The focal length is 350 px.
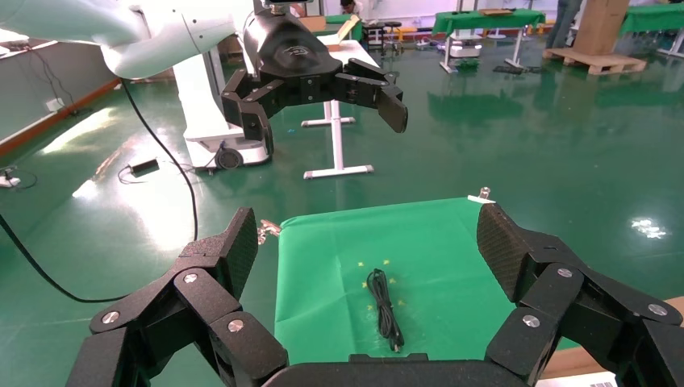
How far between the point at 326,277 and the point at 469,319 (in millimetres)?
302

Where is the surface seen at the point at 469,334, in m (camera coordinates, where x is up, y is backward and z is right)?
(-0.252, -0.645, 0.230)

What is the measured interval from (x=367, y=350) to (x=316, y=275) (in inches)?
8.32

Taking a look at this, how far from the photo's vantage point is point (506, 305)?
0.695m

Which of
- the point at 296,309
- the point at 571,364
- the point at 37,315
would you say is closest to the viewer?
the point at 571,364

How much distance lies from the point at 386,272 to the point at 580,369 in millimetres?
379

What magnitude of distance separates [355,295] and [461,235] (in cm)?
32.4

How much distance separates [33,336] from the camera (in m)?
0.811

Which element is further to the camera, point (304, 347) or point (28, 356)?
point (28, 356)

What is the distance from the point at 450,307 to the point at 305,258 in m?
0.337

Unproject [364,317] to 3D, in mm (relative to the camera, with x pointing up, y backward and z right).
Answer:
(-234, -685, 39)

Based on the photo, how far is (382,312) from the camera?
26.78 inches

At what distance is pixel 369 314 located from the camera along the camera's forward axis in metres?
0.690

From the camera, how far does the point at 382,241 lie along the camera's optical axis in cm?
86.8

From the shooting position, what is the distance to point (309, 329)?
2.186 feet

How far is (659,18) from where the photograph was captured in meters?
2.773

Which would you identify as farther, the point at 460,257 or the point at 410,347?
the point at 460,257

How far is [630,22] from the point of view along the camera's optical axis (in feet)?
9.064

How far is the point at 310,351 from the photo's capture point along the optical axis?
626 millimetres

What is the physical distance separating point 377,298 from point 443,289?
14.4cm

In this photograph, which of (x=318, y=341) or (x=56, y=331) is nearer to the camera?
(x=318, y=341)

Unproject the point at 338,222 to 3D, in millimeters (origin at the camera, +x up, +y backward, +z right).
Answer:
(-66, -940, -16)

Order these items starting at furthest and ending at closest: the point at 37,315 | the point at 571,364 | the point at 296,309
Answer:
the point at 37,315 > the point at 296,309 > the point at 571,364
